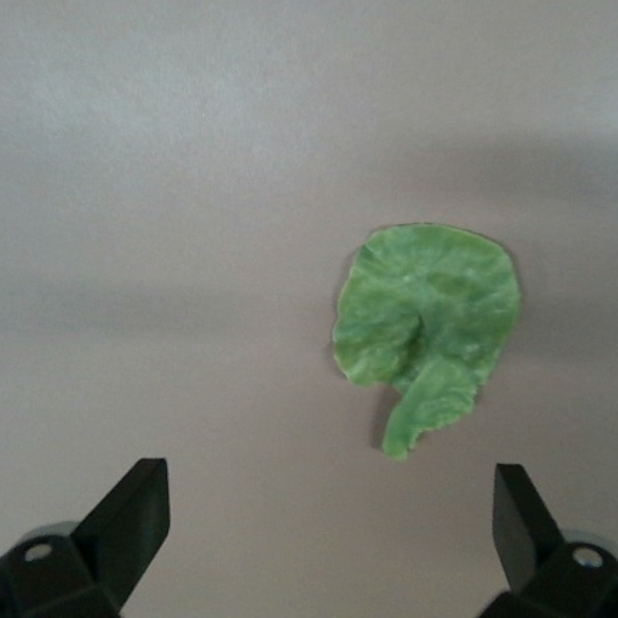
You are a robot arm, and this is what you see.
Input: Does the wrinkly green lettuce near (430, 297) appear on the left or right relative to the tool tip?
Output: Right, as far as I can tell.
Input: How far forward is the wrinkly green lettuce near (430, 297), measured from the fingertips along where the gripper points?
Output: Estimated 6.6 inches.
